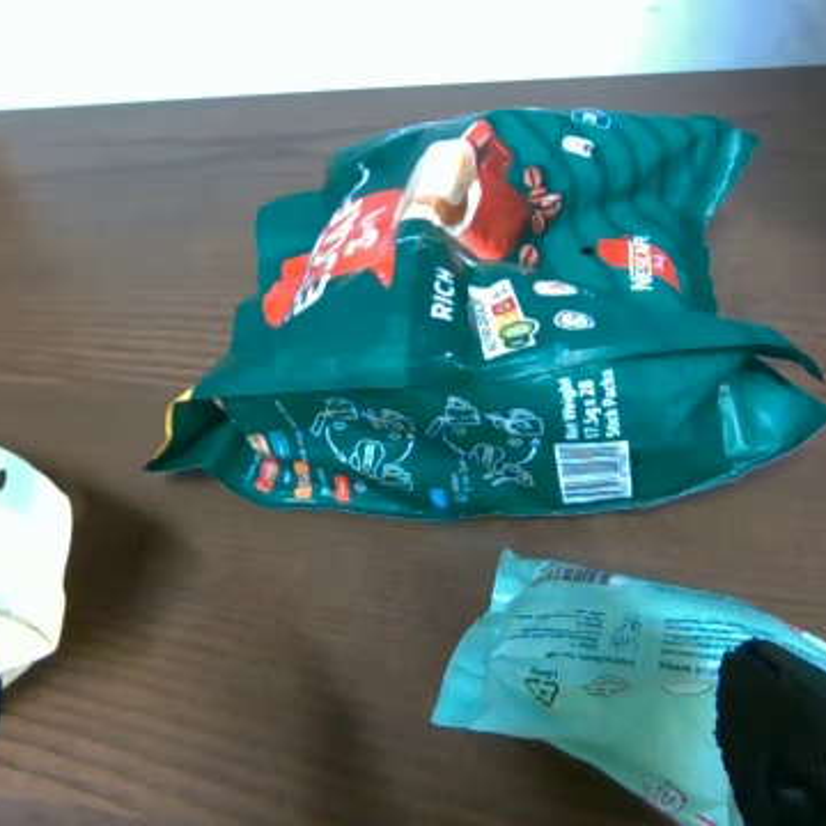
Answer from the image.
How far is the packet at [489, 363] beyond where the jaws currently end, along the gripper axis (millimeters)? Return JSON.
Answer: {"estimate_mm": 144}
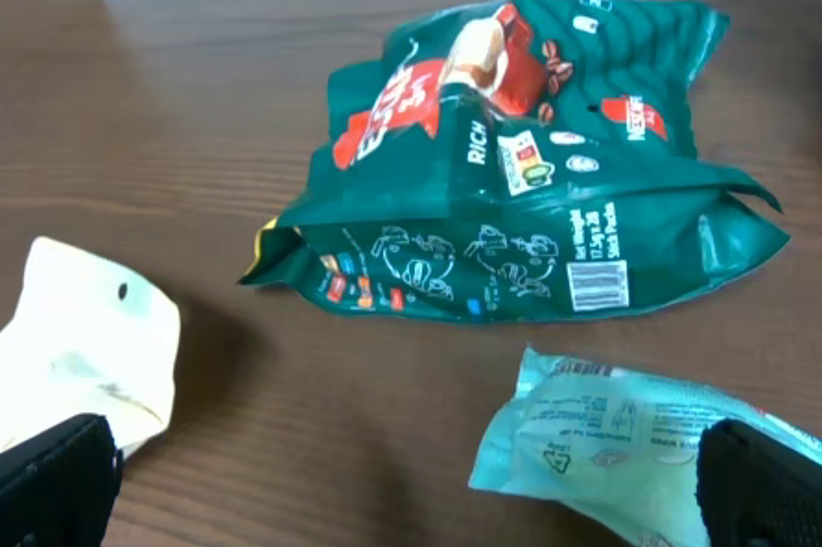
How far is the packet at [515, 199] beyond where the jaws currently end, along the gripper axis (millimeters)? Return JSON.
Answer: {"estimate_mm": 144}
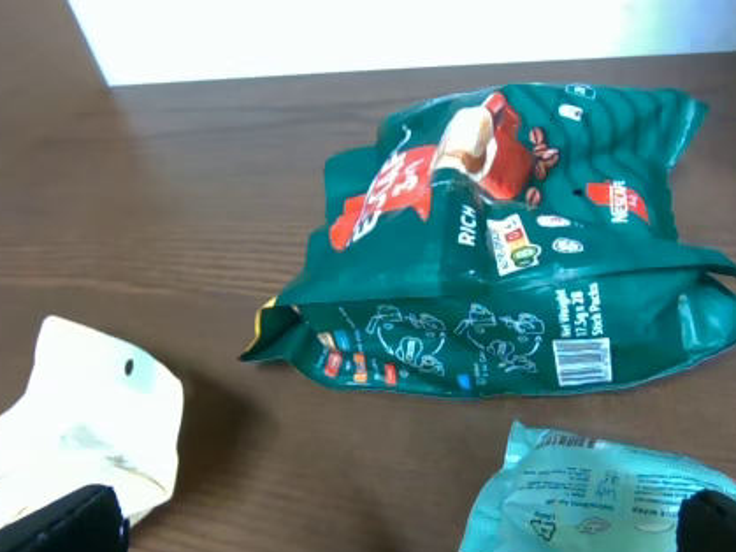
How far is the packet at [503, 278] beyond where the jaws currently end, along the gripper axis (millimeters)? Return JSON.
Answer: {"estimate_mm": 144}
